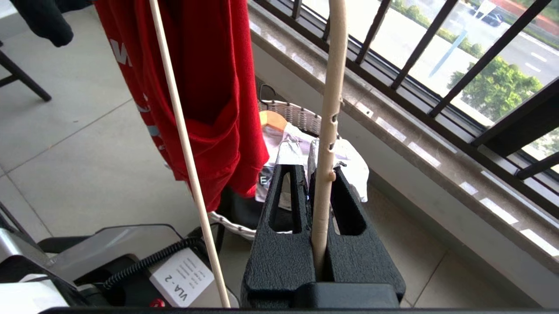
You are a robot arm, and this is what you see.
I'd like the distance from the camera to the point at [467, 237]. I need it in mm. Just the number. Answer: 851
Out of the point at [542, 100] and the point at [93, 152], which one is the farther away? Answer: point at [93, 152]
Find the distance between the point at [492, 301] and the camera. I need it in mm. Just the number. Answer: 886
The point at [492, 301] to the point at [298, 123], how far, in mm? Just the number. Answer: 836
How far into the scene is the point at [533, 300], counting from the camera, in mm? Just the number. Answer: 825
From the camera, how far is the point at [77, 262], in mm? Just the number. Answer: 593
